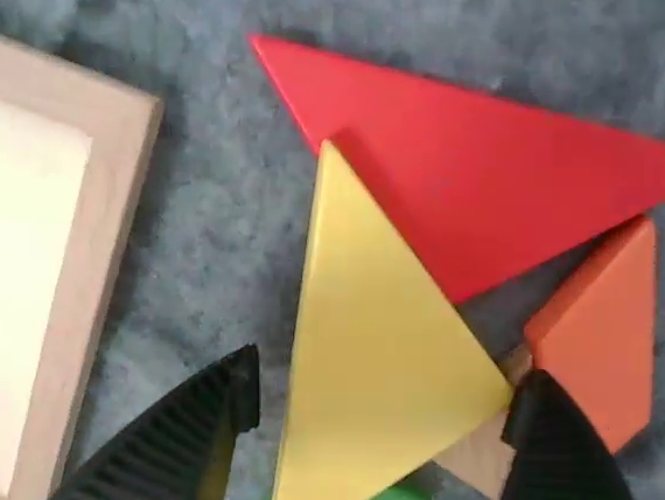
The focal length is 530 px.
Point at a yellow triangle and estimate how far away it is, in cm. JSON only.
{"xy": [393, 380], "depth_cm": 11.5}
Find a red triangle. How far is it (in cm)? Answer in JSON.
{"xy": [490, 183], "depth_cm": 10.9}
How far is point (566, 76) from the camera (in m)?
0.10
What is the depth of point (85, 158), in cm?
10.9
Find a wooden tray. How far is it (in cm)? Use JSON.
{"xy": [36, 143], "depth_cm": 10.9}
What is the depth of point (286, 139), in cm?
10.9
